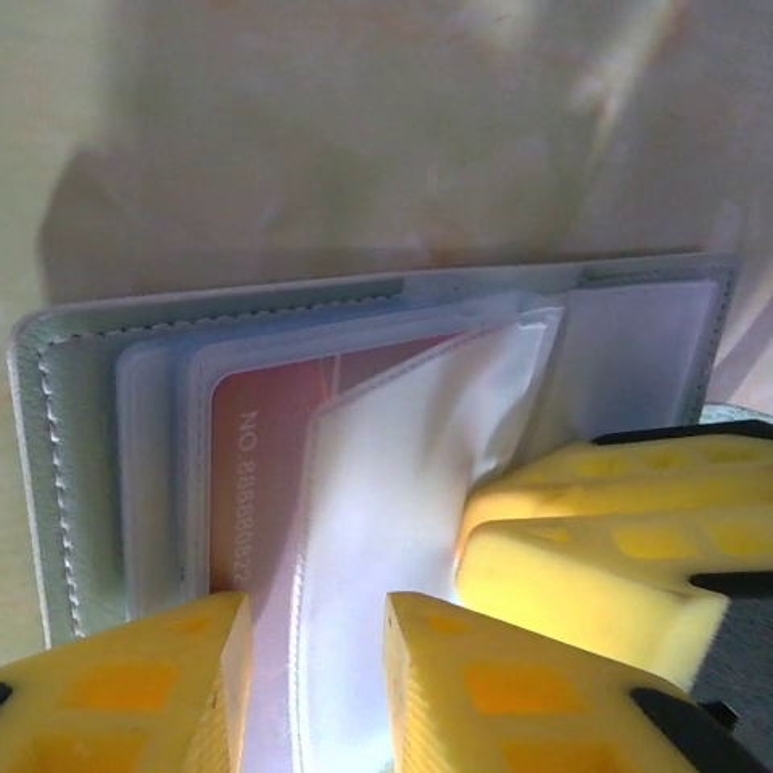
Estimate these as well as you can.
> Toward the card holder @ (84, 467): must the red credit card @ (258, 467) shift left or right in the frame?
left
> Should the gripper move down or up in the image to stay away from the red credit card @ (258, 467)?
down
